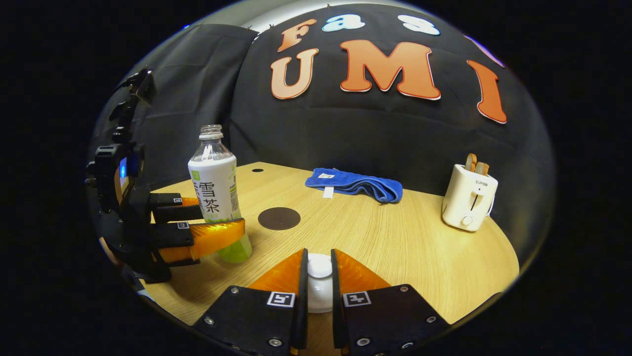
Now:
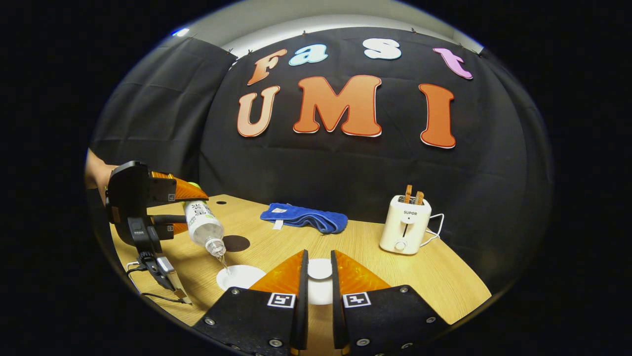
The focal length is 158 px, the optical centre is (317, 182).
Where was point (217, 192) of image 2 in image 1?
[251, 160]
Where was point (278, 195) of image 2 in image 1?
[323, 159]
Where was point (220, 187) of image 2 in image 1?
[254, 155]
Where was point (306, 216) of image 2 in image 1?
[361, 182]
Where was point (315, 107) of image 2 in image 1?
[364, 67]
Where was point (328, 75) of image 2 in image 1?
[372, 40]
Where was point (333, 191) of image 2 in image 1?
[388, 156]
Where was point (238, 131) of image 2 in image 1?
[273, 94]
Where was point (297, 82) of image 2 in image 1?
[338, 44]
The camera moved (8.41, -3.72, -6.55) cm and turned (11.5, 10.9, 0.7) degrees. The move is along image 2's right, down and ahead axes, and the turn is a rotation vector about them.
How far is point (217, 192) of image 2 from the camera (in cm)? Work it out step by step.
Match in image 1: (251, 160)
Lens distortion: too large to triangulate
Estimated depth ≈ 84.5 cm
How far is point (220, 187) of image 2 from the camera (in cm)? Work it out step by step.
Match in image 1: (254, 155)
Lens distortion: too large to triangulate
Estimated depth ≈ 82.8 cm
